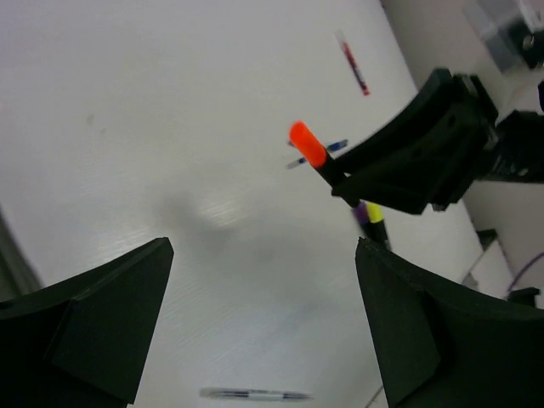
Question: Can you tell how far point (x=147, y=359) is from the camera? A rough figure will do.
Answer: Maybe 32 cm.

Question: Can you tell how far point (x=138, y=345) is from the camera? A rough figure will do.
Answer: Maybe 12 cm.

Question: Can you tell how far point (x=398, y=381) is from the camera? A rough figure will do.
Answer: Maybe 10 cm.

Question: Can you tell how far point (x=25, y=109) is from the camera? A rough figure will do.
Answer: Maybe 31 cm.

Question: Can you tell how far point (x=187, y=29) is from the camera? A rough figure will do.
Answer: Maybe 45 cm.

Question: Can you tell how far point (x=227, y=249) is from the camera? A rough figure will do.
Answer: Maybe 40 cm.

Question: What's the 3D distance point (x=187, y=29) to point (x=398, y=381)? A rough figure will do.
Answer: About 48 cm apart.

